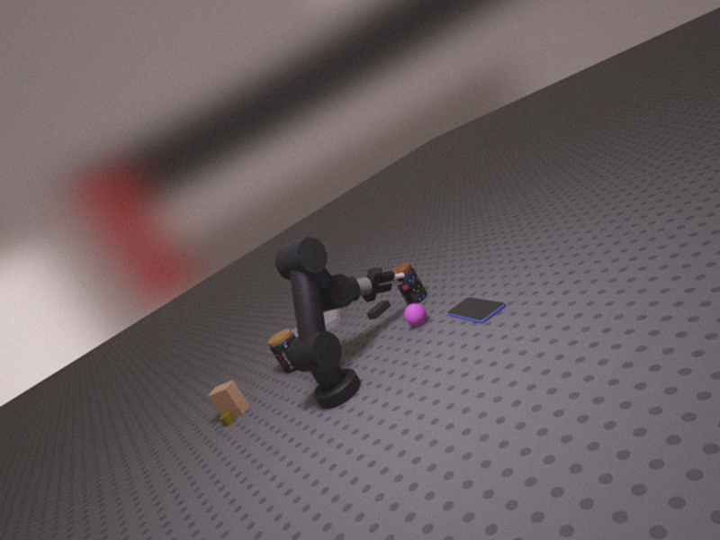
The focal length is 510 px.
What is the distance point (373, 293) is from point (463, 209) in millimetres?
1032

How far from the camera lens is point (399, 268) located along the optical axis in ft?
4.78

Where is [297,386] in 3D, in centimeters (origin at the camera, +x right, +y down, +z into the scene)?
(-16.6, 30.9, 135.7)

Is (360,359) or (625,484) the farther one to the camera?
(360,359)

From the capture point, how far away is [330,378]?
3.713 feet

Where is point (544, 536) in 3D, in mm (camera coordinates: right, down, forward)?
(205, 296, 569)

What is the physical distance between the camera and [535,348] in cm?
92.8

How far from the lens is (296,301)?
1.14 metres

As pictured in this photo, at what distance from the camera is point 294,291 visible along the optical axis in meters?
1.15

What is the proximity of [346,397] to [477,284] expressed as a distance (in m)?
0.47

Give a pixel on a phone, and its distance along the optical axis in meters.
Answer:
(476,310), 1.189 meters

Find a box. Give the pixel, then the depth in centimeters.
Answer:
(229, 400), 136.5 centimeters

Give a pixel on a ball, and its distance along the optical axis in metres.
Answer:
(415,314), 1.276 metres

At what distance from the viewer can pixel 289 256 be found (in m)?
1.14

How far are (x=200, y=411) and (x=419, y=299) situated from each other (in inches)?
30.08

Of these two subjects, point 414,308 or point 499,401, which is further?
point 414,308

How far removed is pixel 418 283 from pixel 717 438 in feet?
3.02

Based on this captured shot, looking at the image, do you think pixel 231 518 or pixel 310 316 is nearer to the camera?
pixel 231 518

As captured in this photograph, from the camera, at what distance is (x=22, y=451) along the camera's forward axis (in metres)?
2.40

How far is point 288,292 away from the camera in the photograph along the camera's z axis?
257.6 centimetres
